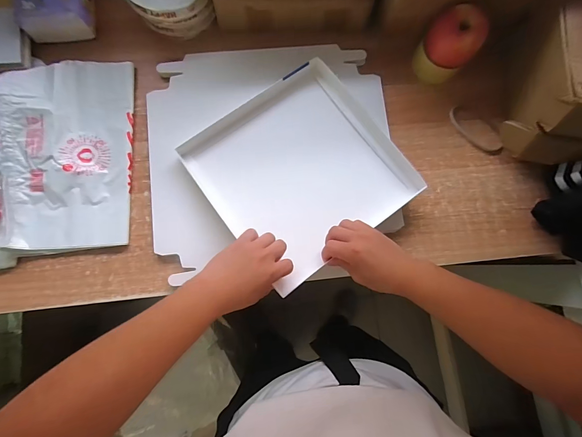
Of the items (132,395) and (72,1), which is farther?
(72,1)

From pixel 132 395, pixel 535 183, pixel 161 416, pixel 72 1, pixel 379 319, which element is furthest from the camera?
pixel 379 319

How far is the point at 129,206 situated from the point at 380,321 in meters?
1.133

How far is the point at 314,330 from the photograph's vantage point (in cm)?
116.5

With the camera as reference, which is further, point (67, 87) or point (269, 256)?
point (67, 87)

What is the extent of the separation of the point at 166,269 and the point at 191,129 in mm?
238

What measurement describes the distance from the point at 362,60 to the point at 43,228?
0.589 meters

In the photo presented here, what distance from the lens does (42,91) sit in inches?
18.65

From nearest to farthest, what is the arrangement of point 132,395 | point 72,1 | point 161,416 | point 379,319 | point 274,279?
1. point 132,395
2. point 274,279
3. point 72,1
4. point 161,416
5. point 379,319

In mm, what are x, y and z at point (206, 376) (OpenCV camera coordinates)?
(-190, 353, 678)

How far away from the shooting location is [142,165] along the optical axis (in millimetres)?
492

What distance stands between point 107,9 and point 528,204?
0.781 meters

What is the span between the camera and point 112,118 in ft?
1.627

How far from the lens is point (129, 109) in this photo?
0.495 metres

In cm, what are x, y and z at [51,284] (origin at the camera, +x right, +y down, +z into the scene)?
(-36.2, 9.9, 45.7)

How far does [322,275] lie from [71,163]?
1.380 ft

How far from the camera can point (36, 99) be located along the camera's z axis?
46.7cm

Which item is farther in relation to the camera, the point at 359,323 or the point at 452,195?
the point at 359,323

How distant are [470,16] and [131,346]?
596 millimetres

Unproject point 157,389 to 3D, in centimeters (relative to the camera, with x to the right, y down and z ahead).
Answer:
(-31.0, 39.7, 70.5)

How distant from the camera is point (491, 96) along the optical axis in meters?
0.522

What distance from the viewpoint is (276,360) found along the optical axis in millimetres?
1130

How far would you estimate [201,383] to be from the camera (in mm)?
688
